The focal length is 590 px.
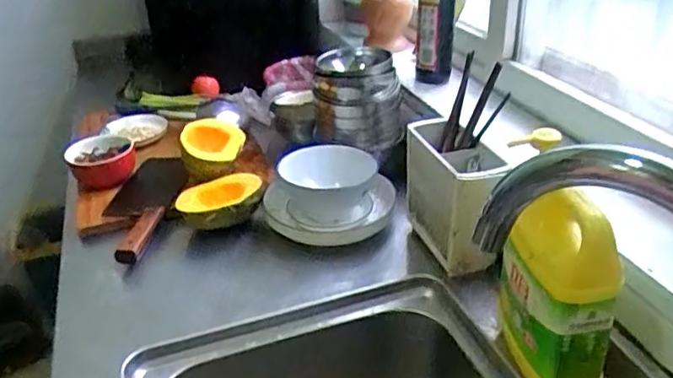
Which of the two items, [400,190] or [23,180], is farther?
[23,180]

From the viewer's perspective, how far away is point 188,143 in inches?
39.85

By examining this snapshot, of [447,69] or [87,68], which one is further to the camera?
[87,68]

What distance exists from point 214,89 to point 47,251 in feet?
2.965

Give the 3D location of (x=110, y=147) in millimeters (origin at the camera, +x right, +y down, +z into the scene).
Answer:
(-398, -74, 1049)

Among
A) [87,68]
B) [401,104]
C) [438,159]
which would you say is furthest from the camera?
[87,68]

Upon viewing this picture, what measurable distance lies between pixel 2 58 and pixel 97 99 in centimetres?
29.1

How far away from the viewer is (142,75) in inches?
63.71

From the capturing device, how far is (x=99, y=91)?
5.593 feet

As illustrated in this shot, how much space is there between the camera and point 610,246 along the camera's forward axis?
1.654ft

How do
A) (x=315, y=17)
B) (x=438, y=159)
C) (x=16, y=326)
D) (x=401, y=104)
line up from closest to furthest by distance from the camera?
1. (x=438, y=159)
2. (x=401, y=104)
3. (x=315, y=17)
4. (x=16, y=326)

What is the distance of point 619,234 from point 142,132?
92.3 centimetres

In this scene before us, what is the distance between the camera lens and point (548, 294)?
57.1 centimetres

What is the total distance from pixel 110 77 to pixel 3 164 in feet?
1.408

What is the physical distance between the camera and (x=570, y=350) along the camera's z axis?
58.3 cm

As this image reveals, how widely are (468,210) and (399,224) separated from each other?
0.198 metres

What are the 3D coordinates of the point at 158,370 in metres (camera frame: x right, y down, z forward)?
(-0.217, 0.222, 0.726)

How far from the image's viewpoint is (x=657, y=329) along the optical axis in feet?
1.887

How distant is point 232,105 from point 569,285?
0.826 m

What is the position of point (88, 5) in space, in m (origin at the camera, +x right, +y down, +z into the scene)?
(-0.665, -0.493, 1.598)

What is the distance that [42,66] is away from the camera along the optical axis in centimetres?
170.3

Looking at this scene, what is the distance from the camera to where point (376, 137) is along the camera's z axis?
1001 mm

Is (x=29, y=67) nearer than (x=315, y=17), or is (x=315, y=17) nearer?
(x=315, y=17)
